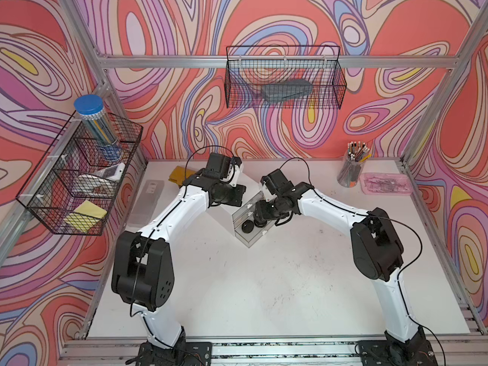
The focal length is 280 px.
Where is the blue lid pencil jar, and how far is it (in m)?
(91, 108), 0.711 m
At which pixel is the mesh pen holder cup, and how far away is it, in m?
(350, 172), 1.084 m
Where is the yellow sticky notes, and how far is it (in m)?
(86, 215), 0.639 m
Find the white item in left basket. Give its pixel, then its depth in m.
(114, 173), 0.741 m
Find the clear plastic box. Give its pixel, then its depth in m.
(153, 189), 1.090 m
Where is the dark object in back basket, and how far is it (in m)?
(295, 86), 0.892 m
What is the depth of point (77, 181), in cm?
71.8
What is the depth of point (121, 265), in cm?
48.1
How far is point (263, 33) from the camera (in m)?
0.868
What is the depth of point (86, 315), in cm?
86.7
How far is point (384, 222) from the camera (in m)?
0.577
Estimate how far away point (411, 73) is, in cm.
97.6
